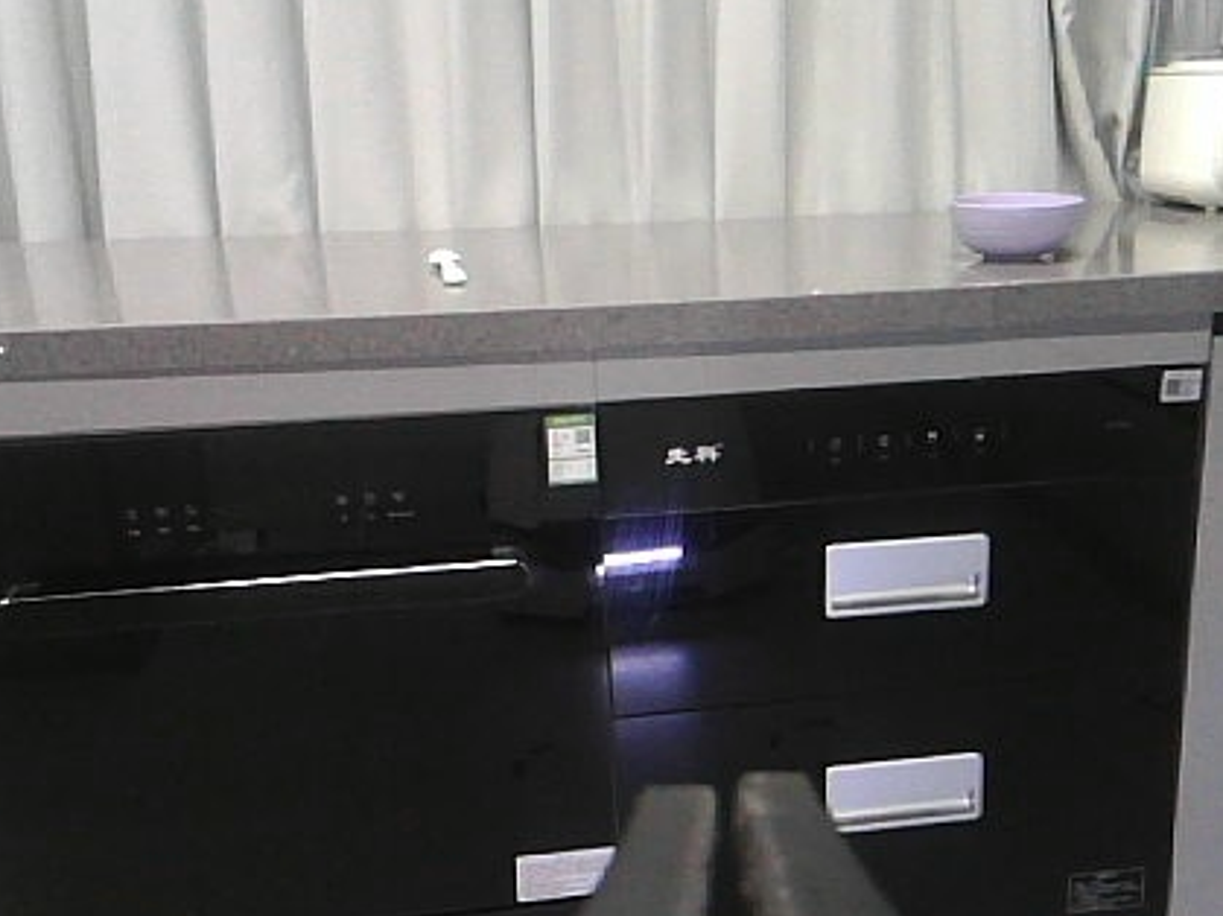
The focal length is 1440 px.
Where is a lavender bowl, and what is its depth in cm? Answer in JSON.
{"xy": [1011, 226], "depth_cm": 138.8}
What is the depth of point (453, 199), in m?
1.819
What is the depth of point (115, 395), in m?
1.209
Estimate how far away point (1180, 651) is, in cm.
146.8
